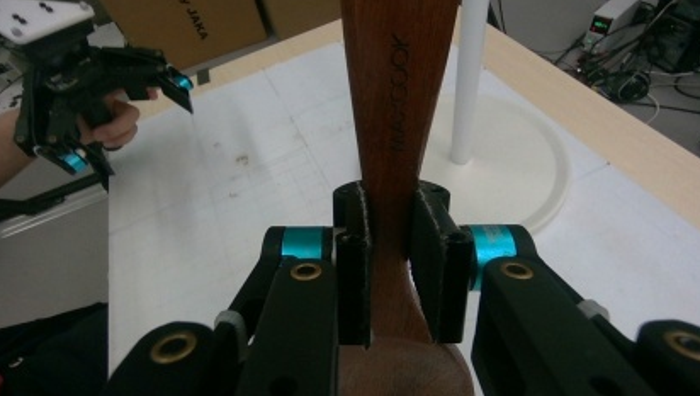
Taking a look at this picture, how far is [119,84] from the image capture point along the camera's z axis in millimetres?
354

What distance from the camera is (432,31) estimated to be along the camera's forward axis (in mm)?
70

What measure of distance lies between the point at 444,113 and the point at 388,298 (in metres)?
0.358

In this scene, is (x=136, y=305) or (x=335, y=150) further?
(x=335, y=150)

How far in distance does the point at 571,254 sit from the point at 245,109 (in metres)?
0.426

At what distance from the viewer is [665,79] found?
1.269 meters

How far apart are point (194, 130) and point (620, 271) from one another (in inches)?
19.88

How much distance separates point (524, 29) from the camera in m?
1.579

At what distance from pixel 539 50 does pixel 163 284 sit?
63.30 inches

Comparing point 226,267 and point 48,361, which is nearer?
point 226,267

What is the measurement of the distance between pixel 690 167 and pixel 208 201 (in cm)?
49.8

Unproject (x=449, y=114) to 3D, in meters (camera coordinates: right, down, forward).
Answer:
(0.114, -0.096, 0.426)

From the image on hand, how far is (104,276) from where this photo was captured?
3.892 ft

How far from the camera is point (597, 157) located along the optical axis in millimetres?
369

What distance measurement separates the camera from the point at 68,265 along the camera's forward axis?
1239mm

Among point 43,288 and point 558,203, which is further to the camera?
point 43,288

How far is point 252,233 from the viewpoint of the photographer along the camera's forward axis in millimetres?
380

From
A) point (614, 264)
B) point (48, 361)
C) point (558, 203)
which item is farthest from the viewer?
point (48, 361)

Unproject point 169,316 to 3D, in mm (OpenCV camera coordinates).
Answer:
(-166, 109, 336)

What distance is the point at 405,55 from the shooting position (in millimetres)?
72

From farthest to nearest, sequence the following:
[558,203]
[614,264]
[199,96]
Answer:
[199,96], [558,203], [614,264]

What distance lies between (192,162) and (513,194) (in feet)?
1.223

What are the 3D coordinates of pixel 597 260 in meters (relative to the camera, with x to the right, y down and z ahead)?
(0.205, 0.052, 0.305)
